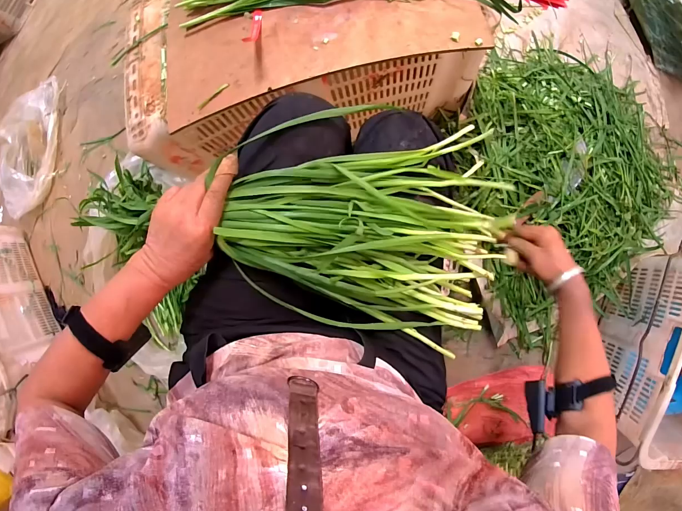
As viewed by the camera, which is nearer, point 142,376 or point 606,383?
point 606,383

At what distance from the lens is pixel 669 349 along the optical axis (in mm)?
405

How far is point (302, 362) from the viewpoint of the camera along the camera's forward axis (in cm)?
30.2

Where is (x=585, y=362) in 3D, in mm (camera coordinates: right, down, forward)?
(280, 122, 307)

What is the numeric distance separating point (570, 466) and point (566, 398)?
11.8cm

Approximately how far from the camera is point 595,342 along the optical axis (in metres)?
0.31

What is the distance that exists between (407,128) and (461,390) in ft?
2.09

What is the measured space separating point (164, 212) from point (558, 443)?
17.55 inches

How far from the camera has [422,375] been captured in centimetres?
37.2

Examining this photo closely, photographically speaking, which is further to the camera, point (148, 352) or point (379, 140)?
point (148, 352)

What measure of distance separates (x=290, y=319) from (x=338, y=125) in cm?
22.7

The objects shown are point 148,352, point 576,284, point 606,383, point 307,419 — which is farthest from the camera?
point 148,352

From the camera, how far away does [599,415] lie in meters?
0.26

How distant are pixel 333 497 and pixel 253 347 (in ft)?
0.64

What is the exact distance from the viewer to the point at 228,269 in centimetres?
36.3

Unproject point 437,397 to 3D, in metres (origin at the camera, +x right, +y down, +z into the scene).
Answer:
(0.116, 0.174, 0.384)

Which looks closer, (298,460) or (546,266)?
(298,460)

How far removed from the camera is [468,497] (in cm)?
17.1

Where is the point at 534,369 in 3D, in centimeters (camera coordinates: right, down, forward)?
(47.0, 28.0, 71.2)

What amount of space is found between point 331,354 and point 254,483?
178 mm

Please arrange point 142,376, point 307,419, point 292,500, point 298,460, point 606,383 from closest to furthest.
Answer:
point 292,500, point 298,460, point 307,419, point 606,383, point 142,376

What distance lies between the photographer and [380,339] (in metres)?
0.37

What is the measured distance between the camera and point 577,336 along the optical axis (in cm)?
32.8
